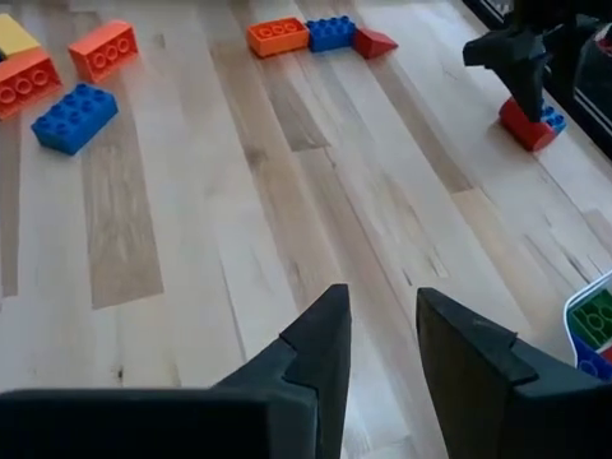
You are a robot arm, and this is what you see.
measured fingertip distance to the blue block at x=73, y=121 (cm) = 35.3
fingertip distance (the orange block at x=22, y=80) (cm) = 42.1
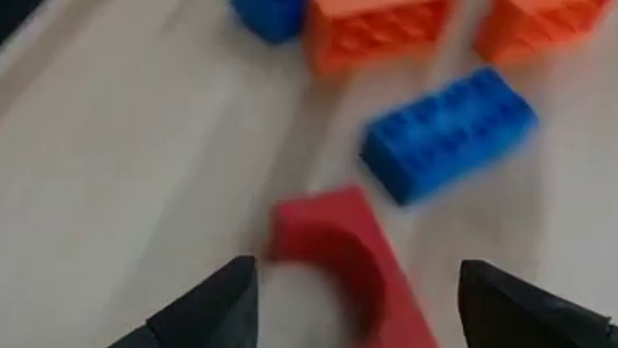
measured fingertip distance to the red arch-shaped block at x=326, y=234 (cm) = 6.0
